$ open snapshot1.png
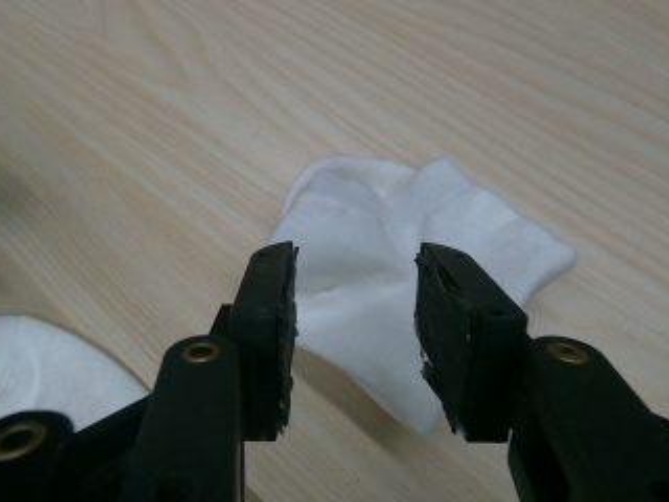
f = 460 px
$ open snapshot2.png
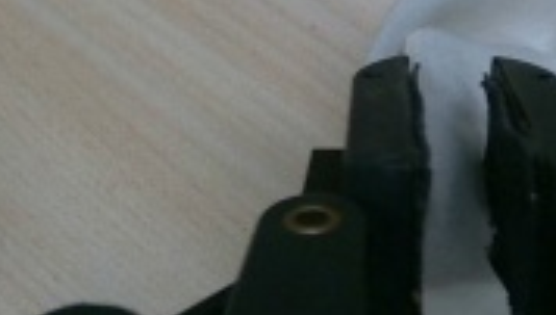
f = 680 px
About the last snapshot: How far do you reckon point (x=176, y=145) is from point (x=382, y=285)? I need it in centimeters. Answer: Close to 6.8 cm.
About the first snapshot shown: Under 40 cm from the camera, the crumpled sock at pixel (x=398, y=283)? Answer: yep
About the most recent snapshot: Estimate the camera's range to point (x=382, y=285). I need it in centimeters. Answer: 7.3 cm from the camera.
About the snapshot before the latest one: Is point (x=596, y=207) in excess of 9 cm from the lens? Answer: yep
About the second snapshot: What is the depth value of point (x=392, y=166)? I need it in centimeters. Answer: About 7.2 cm.
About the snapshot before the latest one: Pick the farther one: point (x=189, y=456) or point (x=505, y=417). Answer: The farther one is point (x=505, y=417).
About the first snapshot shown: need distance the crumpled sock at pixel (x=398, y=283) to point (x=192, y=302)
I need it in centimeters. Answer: Approximately 7.7 cm.
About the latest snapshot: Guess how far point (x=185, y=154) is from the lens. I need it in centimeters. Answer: The camera is 13.1 cm from point (x=185, y=154).
